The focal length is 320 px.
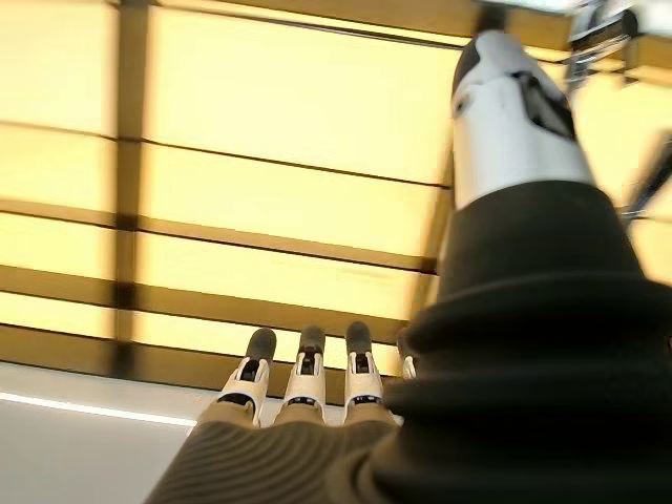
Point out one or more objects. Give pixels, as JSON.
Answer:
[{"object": "dark ribbed cover", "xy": [525, 356]}]

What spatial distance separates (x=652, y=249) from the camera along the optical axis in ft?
1.96
